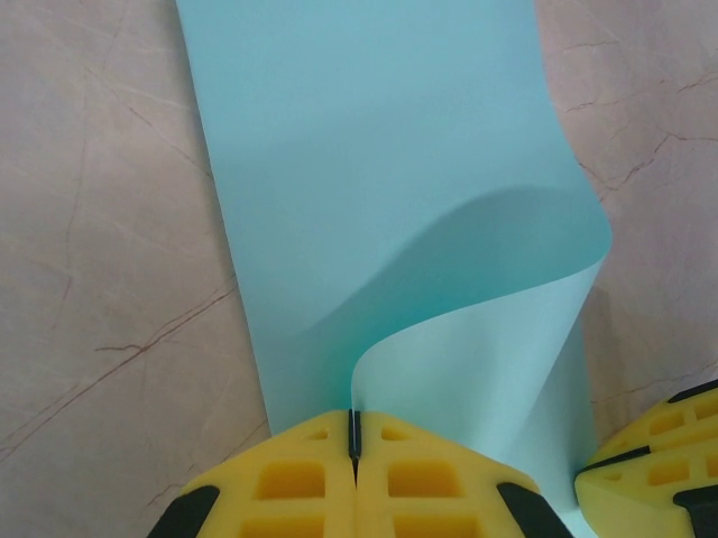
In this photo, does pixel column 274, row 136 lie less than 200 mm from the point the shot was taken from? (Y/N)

Y.

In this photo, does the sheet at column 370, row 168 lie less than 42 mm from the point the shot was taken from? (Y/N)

N.

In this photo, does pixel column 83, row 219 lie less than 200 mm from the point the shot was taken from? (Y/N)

Y.

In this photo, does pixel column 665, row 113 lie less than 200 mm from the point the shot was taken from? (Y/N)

Y.

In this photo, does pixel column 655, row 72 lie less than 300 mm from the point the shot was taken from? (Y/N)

Y.

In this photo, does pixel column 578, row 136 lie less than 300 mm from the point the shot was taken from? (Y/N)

Y.

